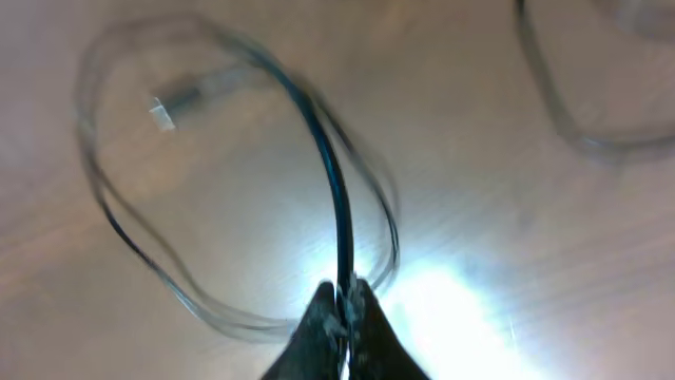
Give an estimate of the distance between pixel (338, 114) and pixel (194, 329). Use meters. Around 0.237 m
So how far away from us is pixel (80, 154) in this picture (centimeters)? Around 28.3 cm
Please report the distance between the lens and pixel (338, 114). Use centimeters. Around 26.0 cm
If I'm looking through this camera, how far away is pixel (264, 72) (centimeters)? Around 25.6 cm
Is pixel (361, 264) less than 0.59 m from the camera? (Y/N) Y
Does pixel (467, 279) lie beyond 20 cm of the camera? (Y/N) Y
